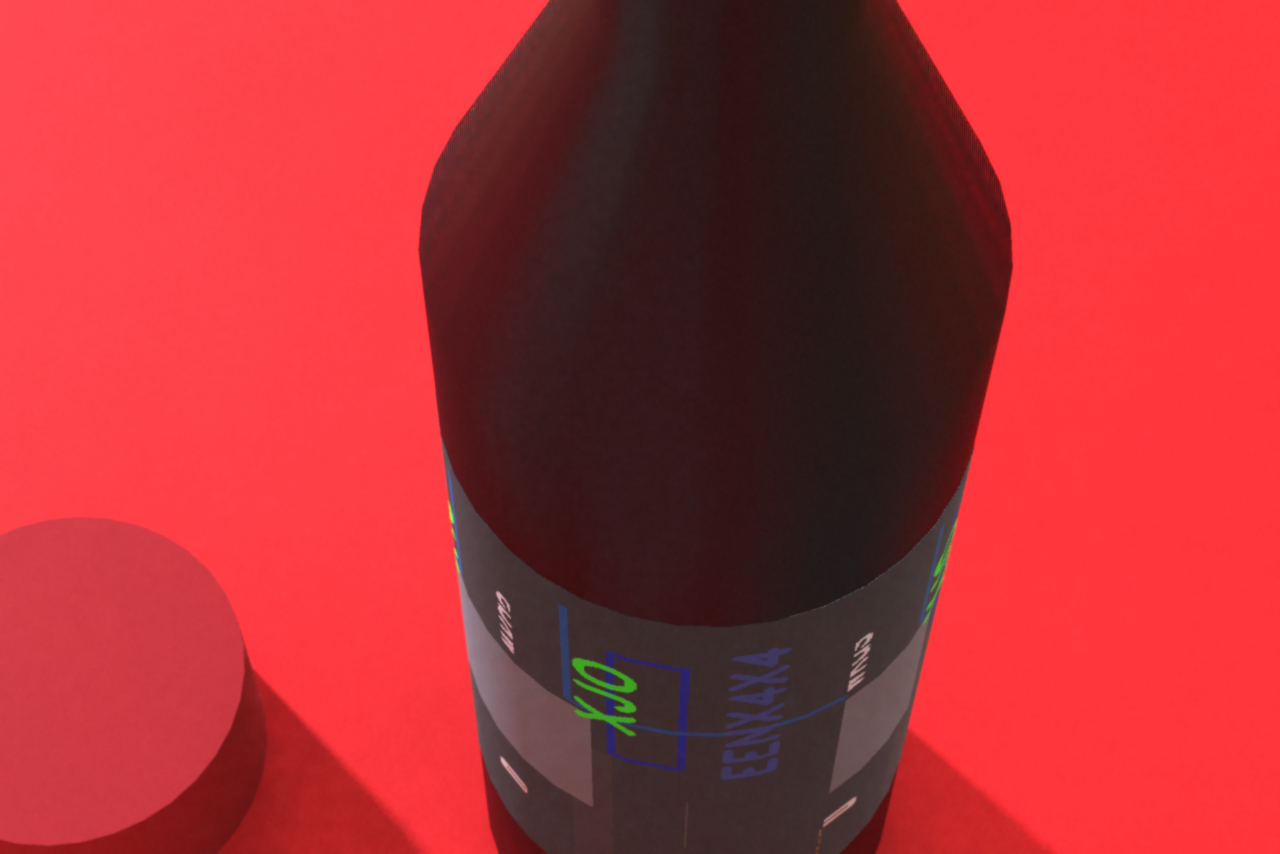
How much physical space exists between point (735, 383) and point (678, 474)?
15mm

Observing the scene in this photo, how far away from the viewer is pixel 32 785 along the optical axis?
0.460 metres

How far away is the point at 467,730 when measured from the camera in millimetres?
502

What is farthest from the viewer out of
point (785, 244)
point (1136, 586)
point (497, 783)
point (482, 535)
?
point (1136, 586)

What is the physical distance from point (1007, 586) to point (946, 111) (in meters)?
0.219

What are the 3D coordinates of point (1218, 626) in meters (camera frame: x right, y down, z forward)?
(0.113, 0.039, 0.514)

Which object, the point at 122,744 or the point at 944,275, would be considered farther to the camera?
the point at 122,744

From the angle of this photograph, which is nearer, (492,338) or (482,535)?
(492,338)

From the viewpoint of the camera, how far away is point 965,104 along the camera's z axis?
1.891ft

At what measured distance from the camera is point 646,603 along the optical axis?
344 mm

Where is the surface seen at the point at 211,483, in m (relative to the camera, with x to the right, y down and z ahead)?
(-0.086, 0.011, 0.529)

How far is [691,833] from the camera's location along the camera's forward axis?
414 millimetres

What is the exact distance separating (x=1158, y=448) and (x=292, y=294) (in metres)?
0.182

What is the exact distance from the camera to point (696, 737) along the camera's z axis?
0.381m

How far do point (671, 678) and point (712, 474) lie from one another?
5.7 cm

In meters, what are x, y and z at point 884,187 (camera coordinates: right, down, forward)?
(0.028, -0.027, 0.299)

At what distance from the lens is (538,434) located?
31.9 cm

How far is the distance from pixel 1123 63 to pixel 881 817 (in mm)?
201

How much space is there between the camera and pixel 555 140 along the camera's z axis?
0.299 metres

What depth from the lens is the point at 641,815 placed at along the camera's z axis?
410mm

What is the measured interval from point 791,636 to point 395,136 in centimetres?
24.7

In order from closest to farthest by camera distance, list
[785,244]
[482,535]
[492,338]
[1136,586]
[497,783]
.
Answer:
[785,244], [492,338], [482,535], [497,783], [1136,586]
